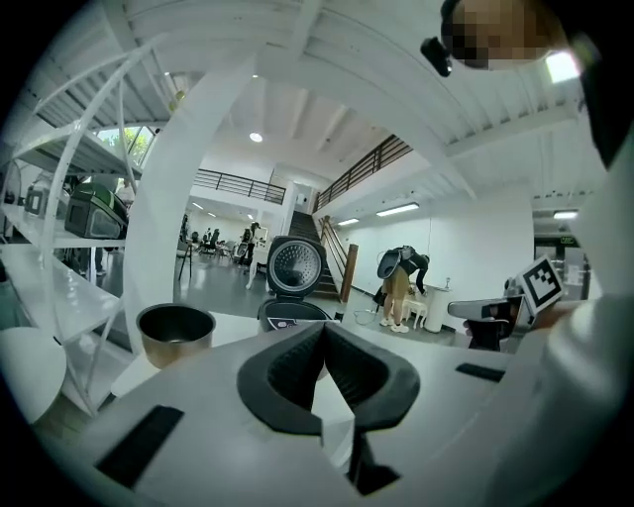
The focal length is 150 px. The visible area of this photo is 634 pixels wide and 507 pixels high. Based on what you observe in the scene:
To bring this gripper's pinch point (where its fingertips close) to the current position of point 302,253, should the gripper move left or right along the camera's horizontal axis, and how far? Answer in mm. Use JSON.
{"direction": "left", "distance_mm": 89}

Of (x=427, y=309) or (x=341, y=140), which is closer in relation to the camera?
(x=427, y=309)

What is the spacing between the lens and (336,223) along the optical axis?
5340 mm

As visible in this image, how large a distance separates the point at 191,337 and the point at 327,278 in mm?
3281

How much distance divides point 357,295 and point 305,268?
11.593 ft

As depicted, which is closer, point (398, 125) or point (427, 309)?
point (398, 125)

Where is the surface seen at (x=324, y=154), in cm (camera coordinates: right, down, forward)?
(16.1, -434.0, 601.8)

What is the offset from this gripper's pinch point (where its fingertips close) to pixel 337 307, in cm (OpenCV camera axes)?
(30.9, 102.9, 265.2)

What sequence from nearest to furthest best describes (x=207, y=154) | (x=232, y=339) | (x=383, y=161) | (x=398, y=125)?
(x=232, y=339), (x=398, y=125), (x=383, y=161), (x=207, y=154)

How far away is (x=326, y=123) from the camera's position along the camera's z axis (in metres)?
4.399

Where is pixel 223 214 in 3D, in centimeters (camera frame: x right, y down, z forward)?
(-393.2, -150.0, 531.7)

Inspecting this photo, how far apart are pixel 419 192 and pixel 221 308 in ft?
13.418

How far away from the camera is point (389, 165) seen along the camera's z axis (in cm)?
241.4

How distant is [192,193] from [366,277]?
7.197m

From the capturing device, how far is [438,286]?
7.754 ft

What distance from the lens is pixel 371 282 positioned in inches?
160.55

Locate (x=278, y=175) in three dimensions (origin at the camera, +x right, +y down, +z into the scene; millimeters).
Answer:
(-1829, -3309, 5977)

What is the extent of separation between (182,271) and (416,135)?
175.80 inches

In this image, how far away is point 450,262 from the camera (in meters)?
2.248

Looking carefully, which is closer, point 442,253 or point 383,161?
point 442,253

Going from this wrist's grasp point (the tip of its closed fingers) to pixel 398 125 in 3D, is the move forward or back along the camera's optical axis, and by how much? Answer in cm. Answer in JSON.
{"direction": "forward", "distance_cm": 106.5}

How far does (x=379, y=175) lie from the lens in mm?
2690

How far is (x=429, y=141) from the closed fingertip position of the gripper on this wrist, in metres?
2.102

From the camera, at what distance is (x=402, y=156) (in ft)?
6.845

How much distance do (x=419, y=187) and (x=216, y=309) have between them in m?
4.020

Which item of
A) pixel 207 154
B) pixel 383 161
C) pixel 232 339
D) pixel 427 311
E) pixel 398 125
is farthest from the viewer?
pixel 207 154

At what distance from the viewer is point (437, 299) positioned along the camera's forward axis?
2.088 meters
